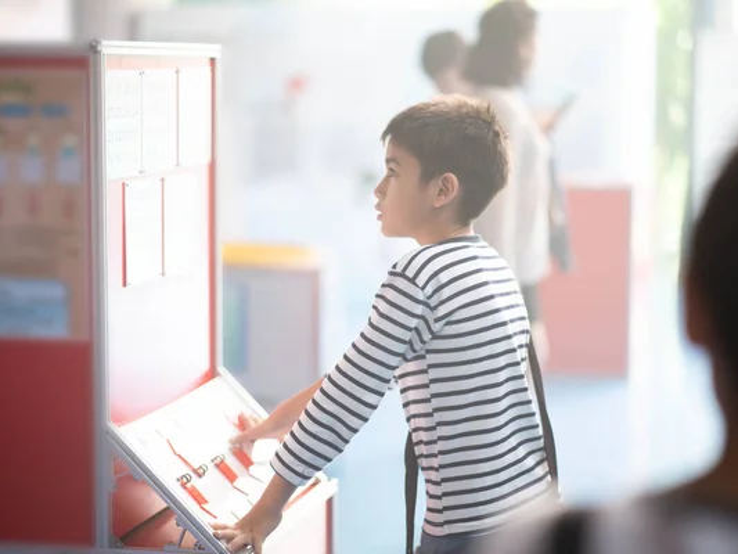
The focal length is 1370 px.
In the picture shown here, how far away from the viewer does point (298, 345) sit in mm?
5421

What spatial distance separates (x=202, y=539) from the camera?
225cm

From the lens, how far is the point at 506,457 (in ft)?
6.80

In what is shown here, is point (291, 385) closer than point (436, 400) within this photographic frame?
No

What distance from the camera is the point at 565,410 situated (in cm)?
596

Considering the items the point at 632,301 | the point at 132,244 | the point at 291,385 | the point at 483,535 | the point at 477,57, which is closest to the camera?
the point at 483,535

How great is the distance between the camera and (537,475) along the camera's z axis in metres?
2.11

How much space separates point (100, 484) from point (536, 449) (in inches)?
29.6

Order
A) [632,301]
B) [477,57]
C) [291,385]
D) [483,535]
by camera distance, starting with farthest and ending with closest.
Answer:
1. [632,301]
2. [291,385]
3. [477,57]
4. [483,535]

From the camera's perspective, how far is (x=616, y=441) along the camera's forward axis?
17.8ft

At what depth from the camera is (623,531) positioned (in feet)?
2.77

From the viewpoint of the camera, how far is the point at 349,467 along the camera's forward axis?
517 cm

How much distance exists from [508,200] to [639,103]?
2683 millimetres

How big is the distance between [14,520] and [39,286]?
1.38 ft

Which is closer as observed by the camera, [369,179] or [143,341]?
[143,341]

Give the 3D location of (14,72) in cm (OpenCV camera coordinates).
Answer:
(-61, -35, 235)

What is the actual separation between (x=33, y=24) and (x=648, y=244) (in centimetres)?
353

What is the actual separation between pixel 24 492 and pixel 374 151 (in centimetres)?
469

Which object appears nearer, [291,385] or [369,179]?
[291,385]

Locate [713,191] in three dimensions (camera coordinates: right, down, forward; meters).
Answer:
(0.21, -0.05, 0.83)

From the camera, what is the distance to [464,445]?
2.06 m

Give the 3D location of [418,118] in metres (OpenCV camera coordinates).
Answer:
(0.08, -0.26, 2.22)

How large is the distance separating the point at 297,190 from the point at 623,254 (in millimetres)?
1700
